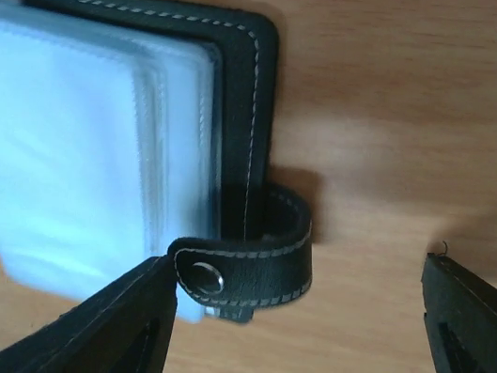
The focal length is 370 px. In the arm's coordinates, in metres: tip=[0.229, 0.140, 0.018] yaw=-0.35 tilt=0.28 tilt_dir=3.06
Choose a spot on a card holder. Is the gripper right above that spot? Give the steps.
Card holder: at (244, 226)
Spot straight below the gripper: (299, 275)
Offset right in the image ~ -0.016 m
Offset up in the image ~ 0.010 m
Image right, in the arm's axes = (cos(yaw), sin(yaw)) = (cos(-0.35), sin(-0.35)) = (0.939, -0.343)
Image up, in the arm's axes = (-sin(yaw), cos(yaw)) = (0.343, 0.939)
Move = offset right * image right + offset up * image up = -0.016 * (0.939, -0.343) + 0.010 * (0.343, 0.939) = (-0.012, 0.015) m
Goal = tip + move = (0.229, 0.140) + (-0.012, 0.015) = (0.217, 0.155) m
Length of the move = sqrt((-0.012)**2 + 0.015**2) = 0.019 m
Lined up (within 0.02 m)? 0.019 < 0.02, so yes
